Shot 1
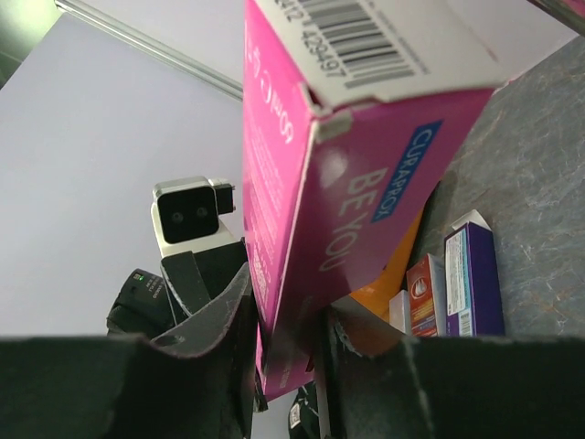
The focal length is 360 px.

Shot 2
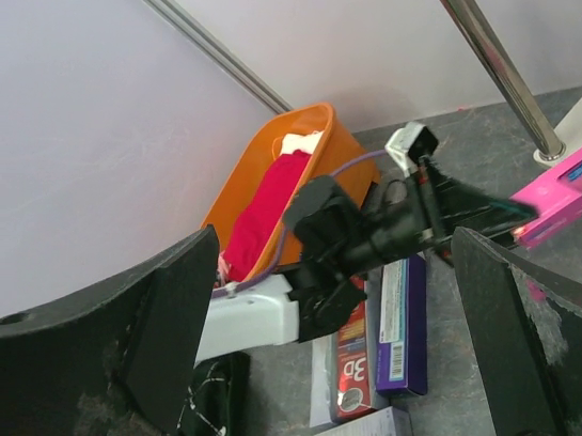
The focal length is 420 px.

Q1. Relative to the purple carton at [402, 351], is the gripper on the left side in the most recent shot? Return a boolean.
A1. true

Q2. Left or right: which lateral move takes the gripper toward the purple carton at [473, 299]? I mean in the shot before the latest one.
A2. right

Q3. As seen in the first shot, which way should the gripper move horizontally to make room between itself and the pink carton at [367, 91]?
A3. left

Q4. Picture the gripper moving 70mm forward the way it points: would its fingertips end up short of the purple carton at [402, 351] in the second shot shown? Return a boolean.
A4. true

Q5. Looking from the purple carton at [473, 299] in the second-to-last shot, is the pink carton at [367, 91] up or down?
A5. up

